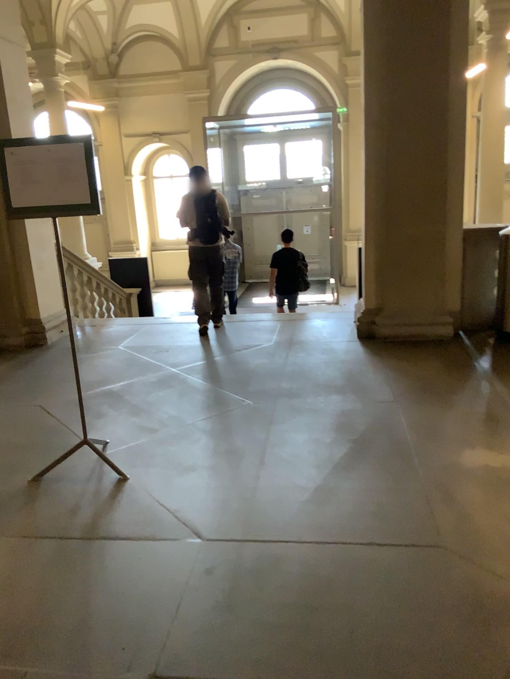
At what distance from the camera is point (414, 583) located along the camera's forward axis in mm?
2131

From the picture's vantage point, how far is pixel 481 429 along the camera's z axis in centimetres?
343

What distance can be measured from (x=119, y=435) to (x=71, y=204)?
1503 millimetres

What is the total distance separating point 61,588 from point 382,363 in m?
3.25

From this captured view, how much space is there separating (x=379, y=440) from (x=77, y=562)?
181 centimetres

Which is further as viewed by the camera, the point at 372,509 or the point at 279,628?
the point at 372,509

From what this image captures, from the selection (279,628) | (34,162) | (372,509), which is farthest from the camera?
(34,162)

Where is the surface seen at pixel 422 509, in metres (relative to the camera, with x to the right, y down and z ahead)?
(0.78, 0.83, 2.62)

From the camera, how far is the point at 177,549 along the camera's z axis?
7.97ft

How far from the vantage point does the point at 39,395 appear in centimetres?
439

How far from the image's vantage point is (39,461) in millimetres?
3344

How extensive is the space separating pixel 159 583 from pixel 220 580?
0.24 metres

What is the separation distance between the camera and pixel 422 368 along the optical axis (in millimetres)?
4617

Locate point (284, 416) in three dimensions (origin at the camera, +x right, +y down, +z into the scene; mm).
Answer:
(204, 568, 3777)

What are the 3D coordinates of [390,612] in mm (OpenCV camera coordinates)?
(484, 996, 1990)

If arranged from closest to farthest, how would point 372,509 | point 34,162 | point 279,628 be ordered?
point 279,628
point 372,509
point 34,162

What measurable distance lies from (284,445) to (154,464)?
2.52 ft

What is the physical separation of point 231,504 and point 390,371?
7.42 feet

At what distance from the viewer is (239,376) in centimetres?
464

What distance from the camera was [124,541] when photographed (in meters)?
2.52

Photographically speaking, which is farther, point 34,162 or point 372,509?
point 34,162

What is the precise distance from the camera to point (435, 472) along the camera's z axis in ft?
9.65
